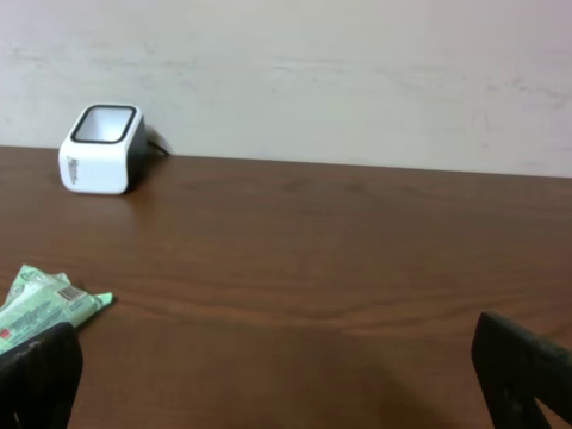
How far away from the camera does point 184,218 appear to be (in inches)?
17.67

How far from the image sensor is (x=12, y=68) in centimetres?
55.0

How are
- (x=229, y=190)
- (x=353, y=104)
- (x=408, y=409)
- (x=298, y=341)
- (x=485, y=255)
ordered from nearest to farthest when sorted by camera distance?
1. (x=408, y=409)
2. (x=298, y=341)
3. (x=485, y=255)
4. (x=229, y=190)
5. (x=353, y=104)

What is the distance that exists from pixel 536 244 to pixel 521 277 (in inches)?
2.88

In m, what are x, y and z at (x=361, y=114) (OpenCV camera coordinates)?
(0.109, -0.144, 0.565)

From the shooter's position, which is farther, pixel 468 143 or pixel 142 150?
pixel 468 143

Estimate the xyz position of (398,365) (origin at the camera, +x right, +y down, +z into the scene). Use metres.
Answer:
(0.083, 0.112, 0.290)

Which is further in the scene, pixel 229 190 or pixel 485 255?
pixel 229 190

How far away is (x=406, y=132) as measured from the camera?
1.887 feet

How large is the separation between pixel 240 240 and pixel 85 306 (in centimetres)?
16.9

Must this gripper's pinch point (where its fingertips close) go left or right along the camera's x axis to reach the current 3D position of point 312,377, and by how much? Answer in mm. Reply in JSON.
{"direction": "right", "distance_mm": 23}

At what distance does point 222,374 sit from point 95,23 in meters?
0.50

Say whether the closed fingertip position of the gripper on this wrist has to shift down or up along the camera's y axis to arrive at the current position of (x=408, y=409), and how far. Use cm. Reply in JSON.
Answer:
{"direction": "down", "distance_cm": 9.5}

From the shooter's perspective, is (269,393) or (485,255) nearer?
(269,393)

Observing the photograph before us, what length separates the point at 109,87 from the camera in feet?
1.83

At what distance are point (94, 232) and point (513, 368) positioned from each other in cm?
42.2

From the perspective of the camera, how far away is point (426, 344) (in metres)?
0.31

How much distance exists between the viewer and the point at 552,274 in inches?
15.42

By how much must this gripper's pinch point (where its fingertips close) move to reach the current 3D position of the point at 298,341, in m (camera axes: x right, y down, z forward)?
(0.014, 0.065, 0.210)

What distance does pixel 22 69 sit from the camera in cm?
55.0

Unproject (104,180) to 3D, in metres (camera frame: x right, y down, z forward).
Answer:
(-0.229, -0.043, 0.476)

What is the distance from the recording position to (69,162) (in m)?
0.46

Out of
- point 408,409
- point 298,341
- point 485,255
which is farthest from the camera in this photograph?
point 485,255

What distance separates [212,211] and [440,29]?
1.231ft

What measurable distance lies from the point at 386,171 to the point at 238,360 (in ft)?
1.31

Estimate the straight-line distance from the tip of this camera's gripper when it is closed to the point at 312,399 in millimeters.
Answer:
191

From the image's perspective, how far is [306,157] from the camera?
602 mm
